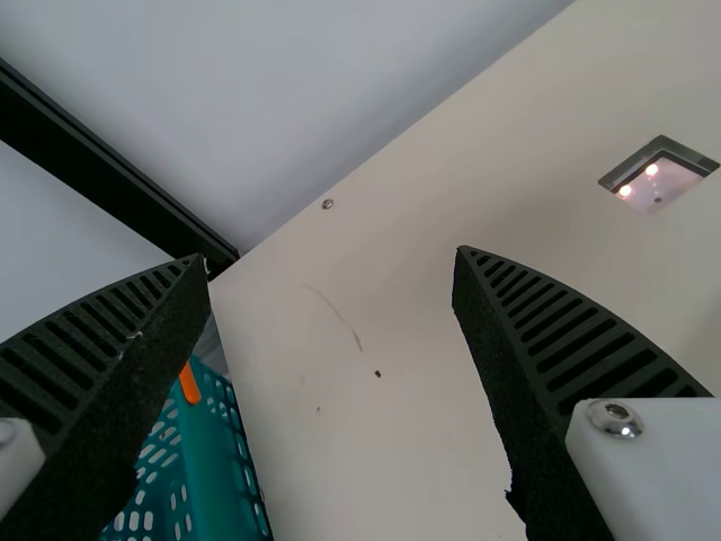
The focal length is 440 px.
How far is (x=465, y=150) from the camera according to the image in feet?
1.438

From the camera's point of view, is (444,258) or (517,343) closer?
(517,343)

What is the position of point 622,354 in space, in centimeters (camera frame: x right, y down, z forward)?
(5.0, 1.7, 8.4)

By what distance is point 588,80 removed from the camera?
0.414 metres

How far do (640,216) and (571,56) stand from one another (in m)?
0.206

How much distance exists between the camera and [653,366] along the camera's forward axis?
8.1cm

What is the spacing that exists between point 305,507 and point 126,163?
1.143 ft

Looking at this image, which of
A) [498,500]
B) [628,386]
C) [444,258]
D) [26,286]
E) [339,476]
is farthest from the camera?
[26,286]

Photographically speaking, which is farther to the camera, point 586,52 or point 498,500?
point 586,52

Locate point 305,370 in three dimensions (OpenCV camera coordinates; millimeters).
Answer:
(-49, 95, 391)

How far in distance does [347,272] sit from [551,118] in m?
0.241

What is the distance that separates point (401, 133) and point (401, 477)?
35.6 cm

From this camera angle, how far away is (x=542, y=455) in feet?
0.254

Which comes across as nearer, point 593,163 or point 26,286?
point 593,163

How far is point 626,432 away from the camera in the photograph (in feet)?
0.214

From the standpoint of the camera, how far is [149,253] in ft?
1.677

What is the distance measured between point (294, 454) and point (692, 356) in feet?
0.952

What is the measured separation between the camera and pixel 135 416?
0.092 metres

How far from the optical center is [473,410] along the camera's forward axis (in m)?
0.311

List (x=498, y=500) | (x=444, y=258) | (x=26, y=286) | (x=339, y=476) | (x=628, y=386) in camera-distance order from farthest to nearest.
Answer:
(x=26, y=286) > (x=444, y=258) > (x=339, y=476) > (x=498, y=500) > (x=628, y=386)

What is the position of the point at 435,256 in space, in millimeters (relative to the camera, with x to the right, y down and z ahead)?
(66, -6, 391)

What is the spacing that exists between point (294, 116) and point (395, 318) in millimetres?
252

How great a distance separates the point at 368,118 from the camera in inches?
20.36
